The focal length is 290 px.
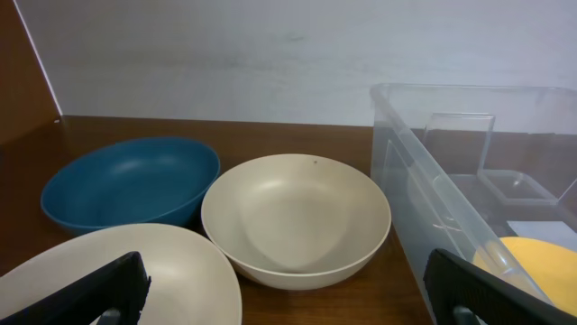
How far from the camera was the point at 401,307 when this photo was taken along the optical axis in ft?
0.882

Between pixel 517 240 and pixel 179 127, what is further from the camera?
pixel 179 127

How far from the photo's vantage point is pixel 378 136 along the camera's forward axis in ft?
1.194

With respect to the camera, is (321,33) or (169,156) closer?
(169,156)

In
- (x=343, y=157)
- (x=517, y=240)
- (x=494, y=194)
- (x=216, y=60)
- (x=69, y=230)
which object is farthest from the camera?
(x=216, y=60)

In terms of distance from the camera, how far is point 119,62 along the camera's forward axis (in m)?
0.591

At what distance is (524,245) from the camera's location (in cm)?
24.7

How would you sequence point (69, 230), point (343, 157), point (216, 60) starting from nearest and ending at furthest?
point (69, 230), point (343, 157), point (216, 60)

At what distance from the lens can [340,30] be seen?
53.6cm

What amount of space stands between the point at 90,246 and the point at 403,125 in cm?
31.2

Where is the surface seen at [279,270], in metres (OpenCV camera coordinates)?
(-0.011, 0.109, 0.299)

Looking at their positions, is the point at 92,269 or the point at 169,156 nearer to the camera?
the point at 92,269

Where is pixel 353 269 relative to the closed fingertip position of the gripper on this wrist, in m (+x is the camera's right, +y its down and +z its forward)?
(0.057, 0.059, 0.160)

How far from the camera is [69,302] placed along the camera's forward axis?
6.3cm

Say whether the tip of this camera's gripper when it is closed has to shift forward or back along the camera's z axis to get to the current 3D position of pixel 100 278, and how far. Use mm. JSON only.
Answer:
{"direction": "back", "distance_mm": 21}

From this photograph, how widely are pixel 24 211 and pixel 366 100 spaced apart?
58.1cm

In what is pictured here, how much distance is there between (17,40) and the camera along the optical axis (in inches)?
21.59

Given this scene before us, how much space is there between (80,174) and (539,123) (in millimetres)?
638

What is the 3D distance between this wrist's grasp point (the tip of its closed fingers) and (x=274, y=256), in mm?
230

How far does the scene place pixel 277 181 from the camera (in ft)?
1.340

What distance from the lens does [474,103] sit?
409mm

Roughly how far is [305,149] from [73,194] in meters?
0.350

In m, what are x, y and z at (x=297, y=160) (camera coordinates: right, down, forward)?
(0.010, -0.004, 0.410)

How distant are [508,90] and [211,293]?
448 mm

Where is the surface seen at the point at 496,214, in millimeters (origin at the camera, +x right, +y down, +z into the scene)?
(267, 66, 375)

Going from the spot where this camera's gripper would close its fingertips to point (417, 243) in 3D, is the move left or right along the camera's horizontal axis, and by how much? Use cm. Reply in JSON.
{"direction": "right", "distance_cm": 11.8}

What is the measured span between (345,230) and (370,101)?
34.3cm
